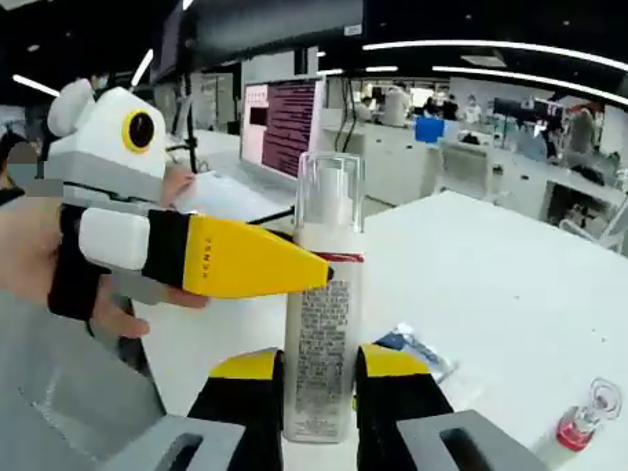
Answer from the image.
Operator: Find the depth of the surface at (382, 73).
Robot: 5371 mm
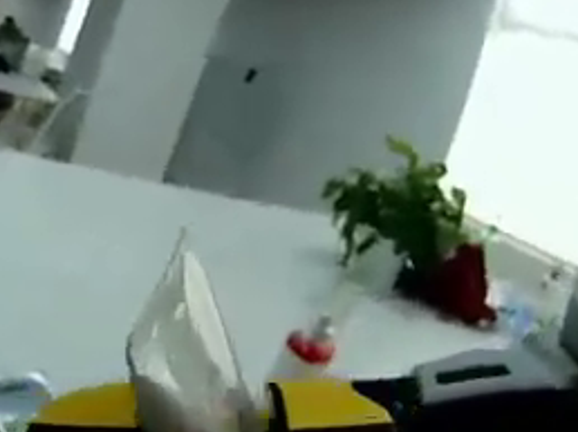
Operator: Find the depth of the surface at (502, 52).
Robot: 2495 mm
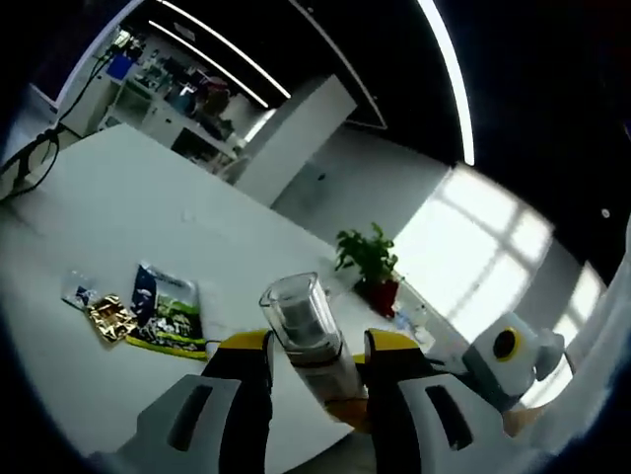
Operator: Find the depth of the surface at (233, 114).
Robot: 5009 mm
